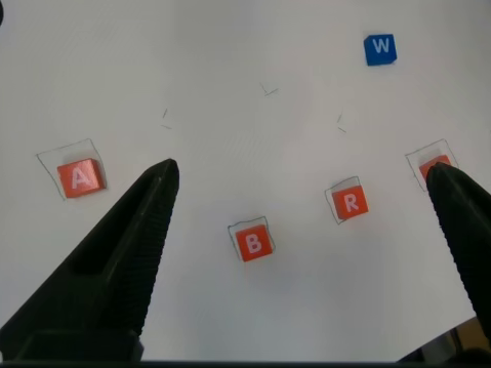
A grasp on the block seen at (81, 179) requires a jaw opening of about 3.3cm.
